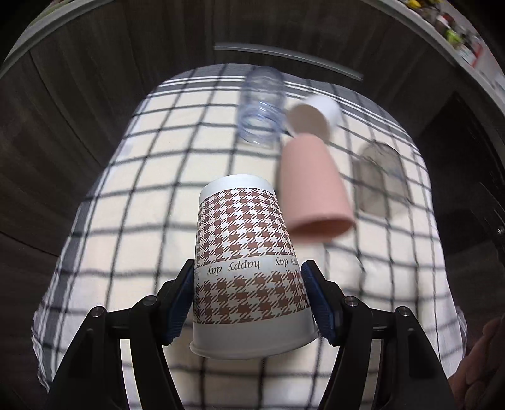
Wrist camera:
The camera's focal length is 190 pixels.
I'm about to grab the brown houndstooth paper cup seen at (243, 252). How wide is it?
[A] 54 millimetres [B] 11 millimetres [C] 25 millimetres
A
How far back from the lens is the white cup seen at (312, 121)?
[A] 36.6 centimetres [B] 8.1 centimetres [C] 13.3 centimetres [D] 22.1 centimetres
D
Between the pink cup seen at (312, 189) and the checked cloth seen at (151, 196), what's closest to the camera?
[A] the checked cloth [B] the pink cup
B
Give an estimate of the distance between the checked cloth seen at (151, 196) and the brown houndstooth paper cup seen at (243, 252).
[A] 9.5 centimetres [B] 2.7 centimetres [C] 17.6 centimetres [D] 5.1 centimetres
C
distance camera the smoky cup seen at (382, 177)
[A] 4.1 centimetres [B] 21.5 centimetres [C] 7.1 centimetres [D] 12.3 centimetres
B
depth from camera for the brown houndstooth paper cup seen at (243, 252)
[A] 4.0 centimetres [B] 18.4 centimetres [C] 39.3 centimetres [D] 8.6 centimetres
D
